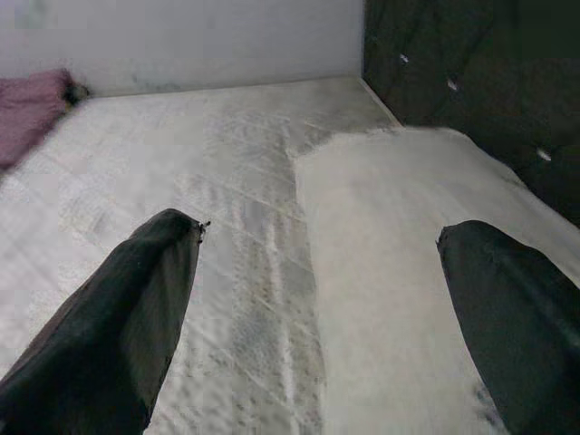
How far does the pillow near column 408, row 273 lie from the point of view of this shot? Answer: Approx. 14.6 inches.
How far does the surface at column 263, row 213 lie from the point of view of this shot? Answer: Approx. 28.6 inches.
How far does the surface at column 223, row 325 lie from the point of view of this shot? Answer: Approx. 20.5 inches.
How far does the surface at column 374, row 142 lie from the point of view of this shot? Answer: Approx. 24.4 inches.
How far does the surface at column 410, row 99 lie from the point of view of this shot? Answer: Approx. 36.2 inches.
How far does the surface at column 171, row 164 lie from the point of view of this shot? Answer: Approx. 35.6 inches.
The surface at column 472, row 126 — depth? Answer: Approx. 26.1 inches.
